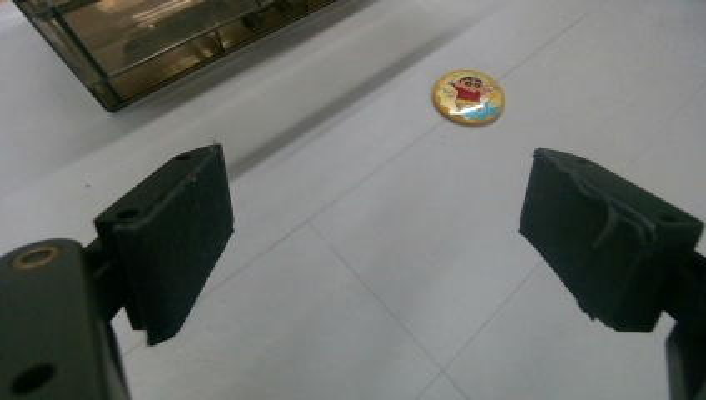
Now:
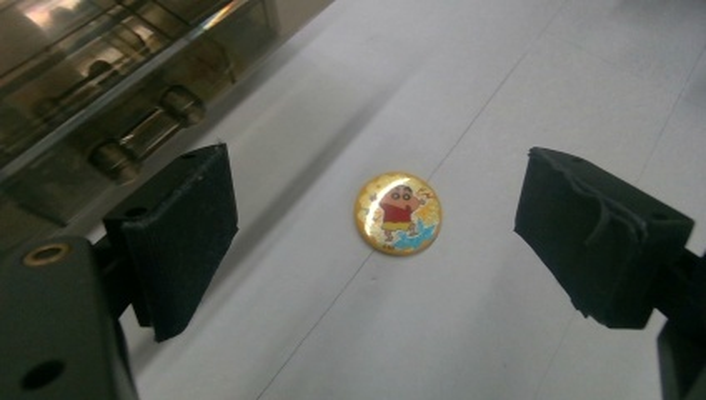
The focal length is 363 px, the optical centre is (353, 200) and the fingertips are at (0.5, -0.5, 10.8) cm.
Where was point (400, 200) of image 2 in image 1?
[471, 86]
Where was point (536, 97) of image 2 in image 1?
[596, 42]
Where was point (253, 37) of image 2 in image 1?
out of view
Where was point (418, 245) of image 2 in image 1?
[483, 119]
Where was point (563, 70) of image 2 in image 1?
[624, 27]
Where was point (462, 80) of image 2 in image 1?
[532, 23]
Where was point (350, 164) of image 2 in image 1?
[432, 62]
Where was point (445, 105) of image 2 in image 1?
[516, 37]
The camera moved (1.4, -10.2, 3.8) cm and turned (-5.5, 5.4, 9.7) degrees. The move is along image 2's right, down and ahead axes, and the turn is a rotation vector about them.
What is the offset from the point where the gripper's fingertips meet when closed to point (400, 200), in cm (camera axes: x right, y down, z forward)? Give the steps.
In image 1: (471, 86)
Lens distortion: small
With the camera's turn undone = (471, 86) rotated by (5.5, -5.4, -9.7) degrees = (414, 34)
Shift in y = 34 − 200 = -166 px
Pixels from centre = 34 − 200 = -166 px
Depth = (focal length × move down − pixels from centre × move ahead) ÷ shift = (363 × (-10.2) − (-166) × 3.8) ÷ (-166) = (-3702.6 − (-630.8)) ÷ (-166) = -3071.8 ÷ (-166) = 18.5 cm
Right of the camera = (x − centre x) × depth ÷ focal length = (400 − 353) × 18.5 ÷ 363 = 2.4 cm
Down from the camera = (y − centre y) × depth ÷ focal length = (200 − 200) × 18.5 ÷ 363 = 0.0 cm
From the fingertips = (right, down, depth) − fingertips = (2.4, 0.0, 18.5) − (0.5, -0.5, 10.8) = (1.9, 0.5, 7.7) cm
If I closed now, would that point be between the fingertips? no
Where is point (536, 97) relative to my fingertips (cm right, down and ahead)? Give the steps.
In image 1: (596, 42)
Lens distortion: small
With the camera's turn undone = (596, 42) rotated by (5.5, -5.4, -9.7) degrees = (528, -28)
Shift in y = -28 − 97 = -125 px
Pixels from centre = -28 − 200 = -228 px
Depth = (focal length × move down − pixels from centre × move ahead) ÷ shift = (363 × (-10.2) − (-228) × 3.8) ÷ (-125) = (-3702.6 − (-866.4)) ÷ (-125) = -2836.2 ÷ (-125) = 22.7 cm
Right of the camera ≈ 11.7 cm
Down from the camera ≈ -6.5 cm
From the fingertips = (right, down, depth) − fingertips = (11.7, -6.5, 22.7) − (0.5, -0.5, 10.8) = (11.2, -6.0, 11.9) cm
If I closed now, would that point be between the fingertips? no
